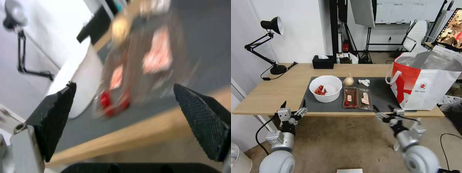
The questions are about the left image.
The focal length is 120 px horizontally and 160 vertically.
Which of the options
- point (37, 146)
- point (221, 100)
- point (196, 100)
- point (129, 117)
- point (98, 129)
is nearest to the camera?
point (37, 146)

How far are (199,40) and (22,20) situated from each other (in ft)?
3.025

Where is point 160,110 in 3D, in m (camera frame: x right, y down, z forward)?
(0.077, 0.032, 0.200)

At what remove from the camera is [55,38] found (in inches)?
36.36

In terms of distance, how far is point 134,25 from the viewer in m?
0.460

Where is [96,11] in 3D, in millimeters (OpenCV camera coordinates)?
(-115, -348, 724)

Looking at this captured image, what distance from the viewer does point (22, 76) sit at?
118.0cm

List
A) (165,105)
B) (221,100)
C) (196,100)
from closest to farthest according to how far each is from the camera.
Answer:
(196,100)
(221,100)
(165,105)

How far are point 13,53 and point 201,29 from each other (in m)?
1.330

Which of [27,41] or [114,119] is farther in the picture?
[27,41]

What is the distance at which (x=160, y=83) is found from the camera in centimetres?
22.9

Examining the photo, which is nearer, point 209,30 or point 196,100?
point 196,100

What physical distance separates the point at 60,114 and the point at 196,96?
4.24 inches

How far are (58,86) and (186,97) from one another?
466 mm

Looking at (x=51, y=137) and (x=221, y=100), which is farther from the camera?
(x=221, y=100)

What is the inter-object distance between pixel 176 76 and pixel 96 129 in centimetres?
20.3

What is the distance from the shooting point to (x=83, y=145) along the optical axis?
0.980ft

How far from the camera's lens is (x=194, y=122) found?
93mm

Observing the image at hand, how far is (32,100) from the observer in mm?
1193

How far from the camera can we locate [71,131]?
0.382 metres

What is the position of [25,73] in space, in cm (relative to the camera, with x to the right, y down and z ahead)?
(-69.3, -7.3, 89.3)

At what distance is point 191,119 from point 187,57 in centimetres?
15.1

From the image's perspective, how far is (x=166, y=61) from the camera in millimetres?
245
